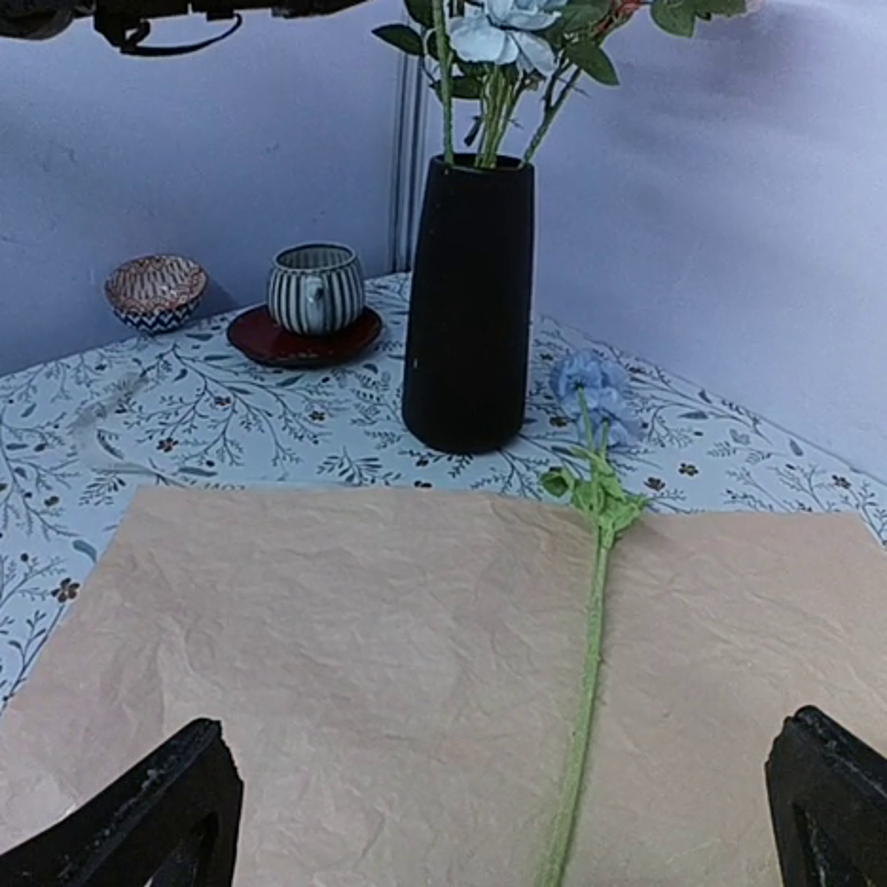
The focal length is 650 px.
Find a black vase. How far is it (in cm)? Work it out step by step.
Location: (469, 300)
Edge pixels: (410, 299), (531, 308)
Size in pixels = √((531 − 410)² + (308 − 299)²) = 121 px
Real size ≈ 8.6 cm
Depth = focal length × real size ÷ size in pixels = 650 × 8.6 ÷ 121 = 46.2 cm
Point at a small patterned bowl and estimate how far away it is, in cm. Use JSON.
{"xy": [158, 287], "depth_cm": 65.5}
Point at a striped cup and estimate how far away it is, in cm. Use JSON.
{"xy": [317, 287], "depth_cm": 56.6}
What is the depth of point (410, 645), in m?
0.33
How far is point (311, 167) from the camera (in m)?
0.75
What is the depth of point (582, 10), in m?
0.33
